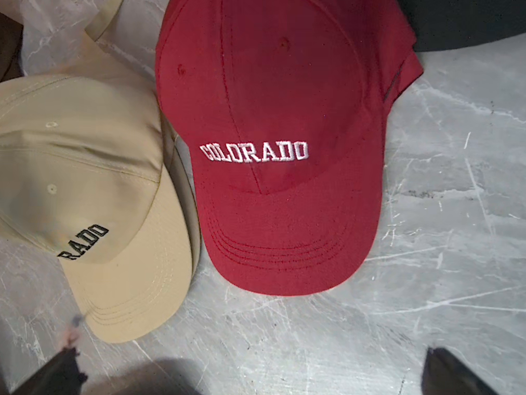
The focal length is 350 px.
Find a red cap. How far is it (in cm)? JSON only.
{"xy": [287, 63], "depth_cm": 20.4}
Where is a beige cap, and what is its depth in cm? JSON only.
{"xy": [69, 165], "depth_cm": 29.8}
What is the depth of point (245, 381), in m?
0.318
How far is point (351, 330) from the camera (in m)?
0.281
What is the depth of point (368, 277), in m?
0.278
